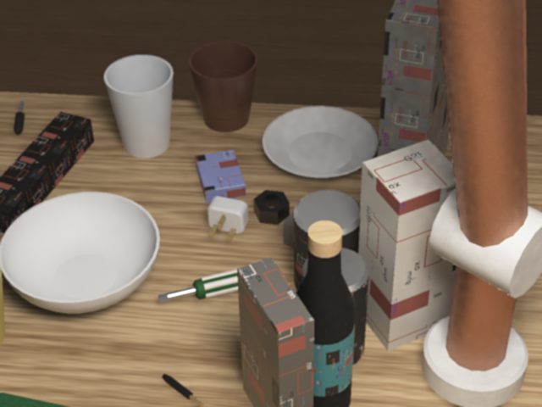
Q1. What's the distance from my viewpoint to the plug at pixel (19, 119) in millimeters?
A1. 1461 mm

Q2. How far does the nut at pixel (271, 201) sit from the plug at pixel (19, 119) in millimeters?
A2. 374 mm

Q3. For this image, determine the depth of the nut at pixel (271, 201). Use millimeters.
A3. 1335 mm

